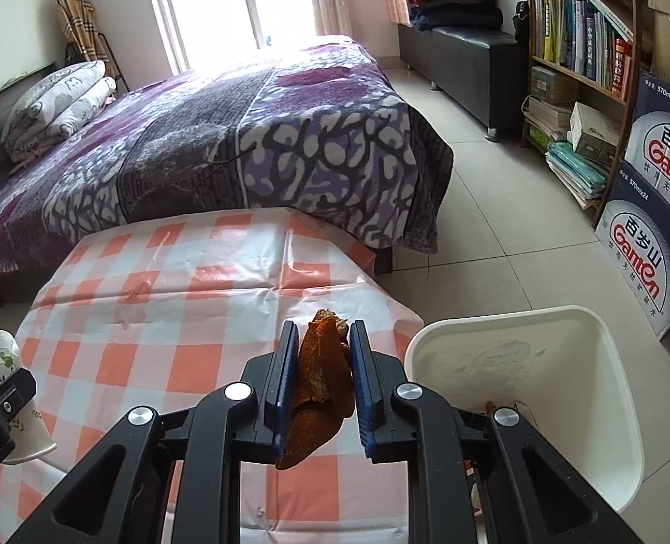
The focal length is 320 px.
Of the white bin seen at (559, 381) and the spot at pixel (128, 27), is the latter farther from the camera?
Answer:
yes
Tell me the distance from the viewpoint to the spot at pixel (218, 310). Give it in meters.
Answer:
Close to 0.327 meters.
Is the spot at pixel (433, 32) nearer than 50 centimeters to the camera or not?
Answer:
no
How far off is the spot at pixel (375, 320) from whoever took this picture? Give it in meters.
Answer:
The spot at pixel (375, 320) sits about 0.302 meters away.
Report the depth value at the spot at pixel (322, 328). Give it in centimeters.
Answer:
Roughly 10.8 centimeters.
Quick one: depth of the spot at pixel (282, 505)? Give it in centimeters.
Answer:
Around 19.2 centimeters.
